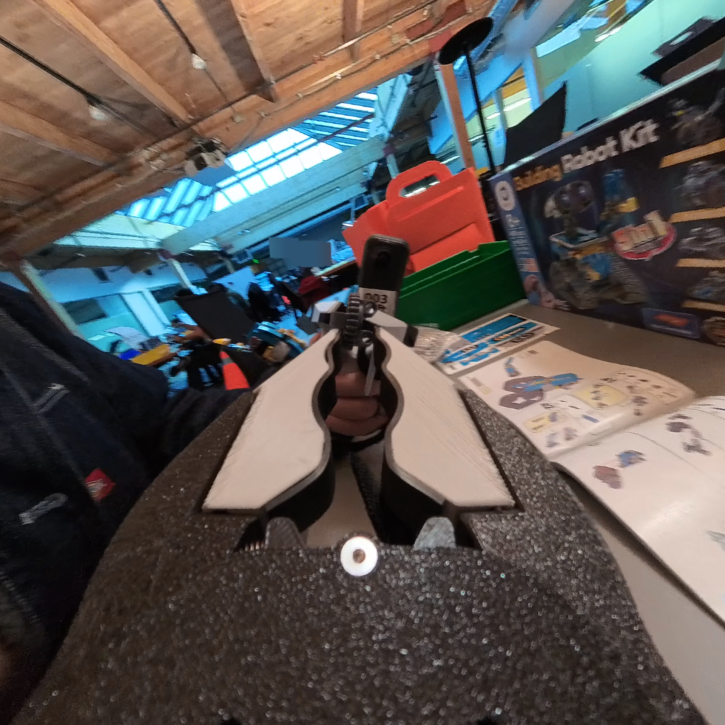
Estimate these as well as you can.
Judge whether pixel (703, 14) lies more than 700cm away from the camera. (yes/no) No
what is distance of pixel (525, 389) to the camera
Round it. 33cm
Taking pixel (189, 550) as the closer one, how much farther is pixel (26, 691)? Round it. 14cm
